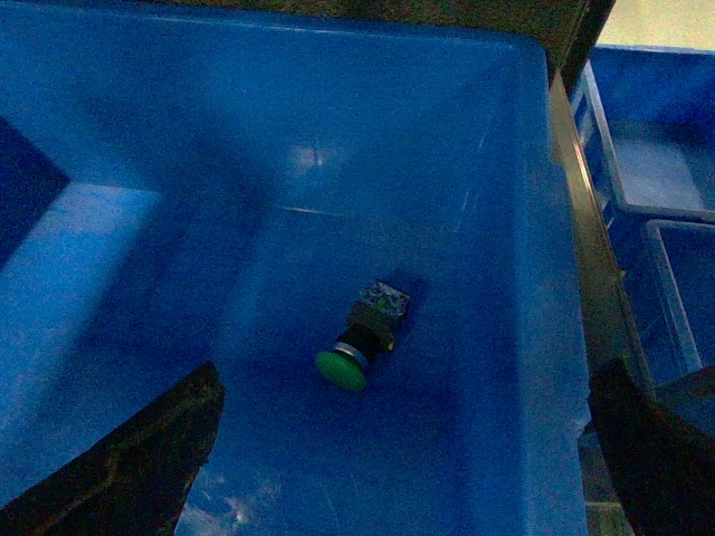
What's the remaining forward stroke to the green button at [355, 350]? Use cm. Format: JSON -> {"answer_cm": 15.3}
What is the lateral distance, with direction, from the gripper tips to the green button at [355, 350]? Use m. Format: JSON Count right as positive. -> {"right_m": -0.017}
